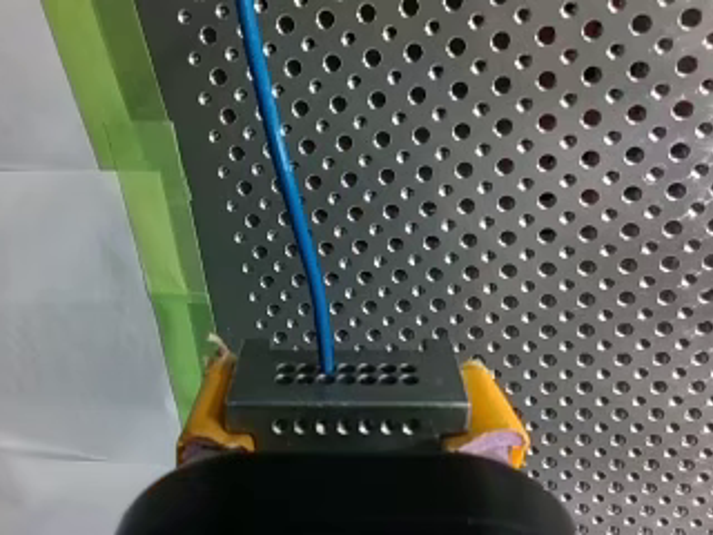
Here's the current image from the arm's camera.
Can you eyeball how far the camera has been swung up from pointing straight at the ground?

About 30°.

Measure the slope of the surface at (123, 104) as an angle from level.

About 1°.

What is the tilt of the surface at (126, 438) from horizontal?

About 5°.

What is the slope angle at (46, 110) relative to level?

About 0°.

